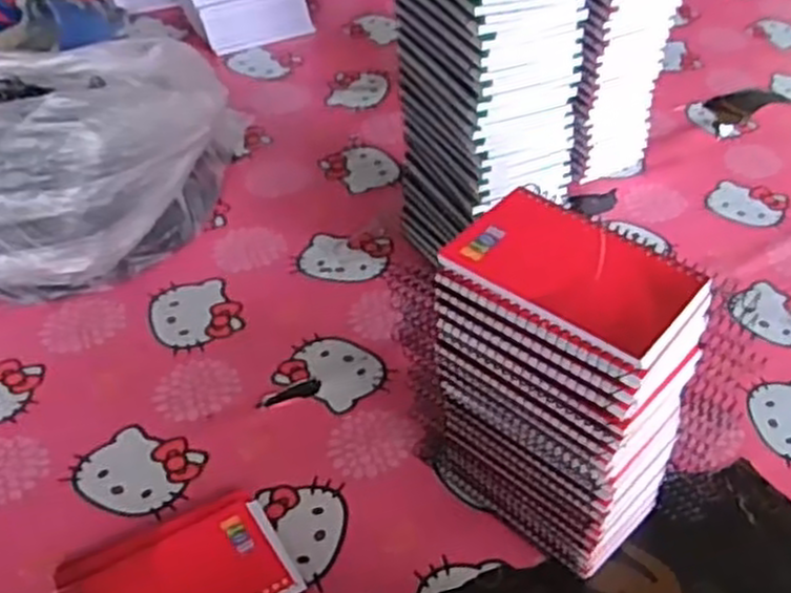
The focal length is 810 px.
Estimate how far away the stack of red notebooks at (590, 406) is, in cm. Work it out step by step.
Endpoints: (572, 211), (575, 574)
True size ≈ 23.7 cm
Size in the image = √((575 - 572)² + (574 - 211)²) = 363 px
Depth = focal length · true size / size in the image = 810 · 23.7 / 363 = 52.9 cm
